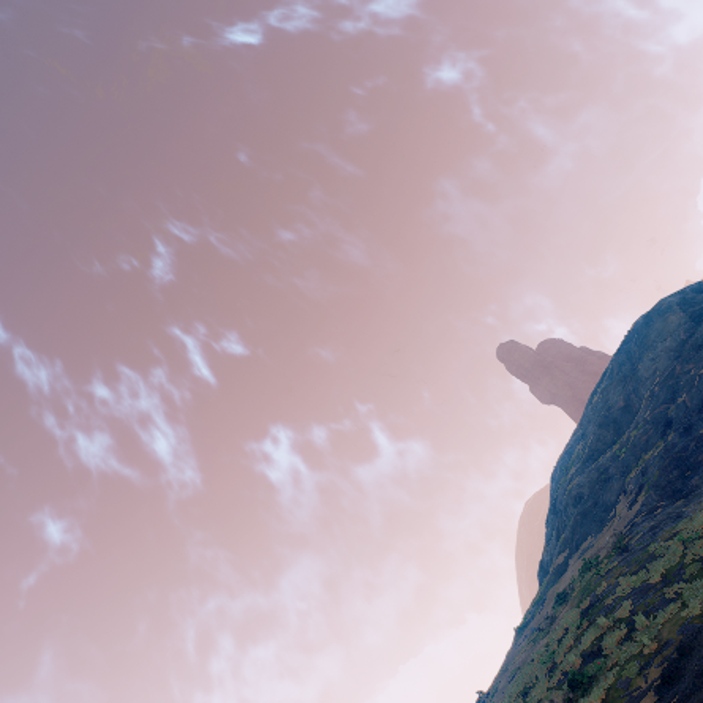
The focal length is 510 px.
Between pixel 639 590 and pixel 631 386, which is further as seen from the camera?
pixel 631 386

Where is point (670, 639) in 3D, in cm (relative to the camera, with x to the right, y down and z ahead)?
(780, 702, 1080)

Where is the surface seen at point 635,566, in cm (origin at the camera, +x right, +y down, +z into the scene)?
(1093, 825, 1735)

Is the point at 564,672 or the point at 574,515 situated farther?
the point at 574,515

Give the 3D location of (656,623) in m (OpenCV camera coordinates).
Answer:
(8.49, 7.55, 12.38)

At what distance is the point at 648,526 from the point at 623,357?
30792 mm

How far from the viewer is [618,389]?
43.5m

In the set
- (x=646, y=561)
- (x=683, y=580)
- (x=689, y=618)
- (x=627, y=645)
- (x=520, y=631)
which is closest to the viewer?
(x=689, y=618)

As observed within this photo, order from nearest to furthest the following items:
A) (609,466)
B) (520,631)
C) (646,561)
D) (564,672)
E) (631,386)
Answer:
(564,672)
(646,561)
(520,631)
(609,466)
(631,386)

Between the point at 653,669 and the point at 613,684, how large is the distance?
1240 mm

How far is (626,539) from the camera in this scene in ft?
70.6

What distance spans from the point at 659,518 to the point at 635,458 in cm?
1094

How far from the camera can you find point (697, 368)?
30774 millimetres

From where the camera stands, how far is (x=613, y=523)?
1071 inches

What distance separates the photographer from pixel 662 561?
1575 centimetres

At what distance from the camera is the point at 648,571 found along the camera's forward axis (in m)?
16.2

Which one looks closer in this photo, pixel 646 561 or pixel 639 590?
pixel 639 590

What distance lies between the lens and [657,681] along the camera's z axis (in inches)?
391

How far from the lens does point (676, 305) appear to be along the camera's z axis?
4088 cm

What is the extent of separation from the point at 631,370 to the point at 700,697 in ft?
132

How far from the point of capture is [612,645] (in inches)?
526

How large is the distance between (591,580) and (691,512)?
516 centimetres

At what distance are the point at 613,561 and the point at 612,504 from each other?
41.4 ft
